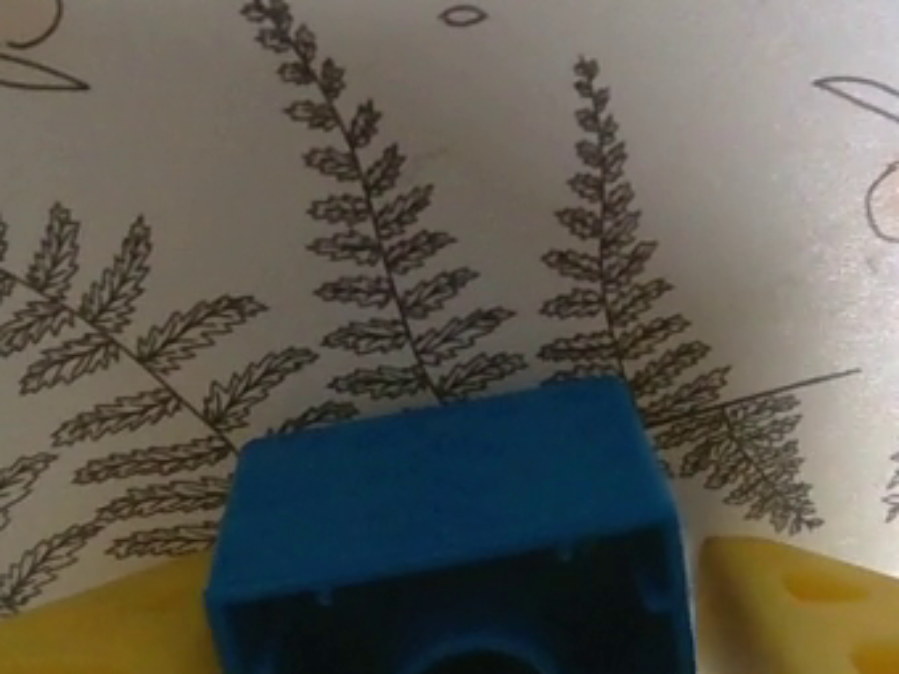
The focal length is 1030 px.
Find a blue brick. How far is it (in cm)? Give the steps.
Pixel: (466, 614)
Opposite edges: (217, 652), (688, 605)
Size in pixels = √((688 - 217)² + (652 - 605)²) = 473 px
Actual size ≈ 3.1 cm
Depth = focal length · actual size / size in pixels = 1030 · 3.1 / 473 = 6.8 cm
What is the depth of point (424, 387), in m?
0.088
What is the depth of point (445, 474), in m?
0.076
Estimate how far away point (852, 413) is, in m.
0.092
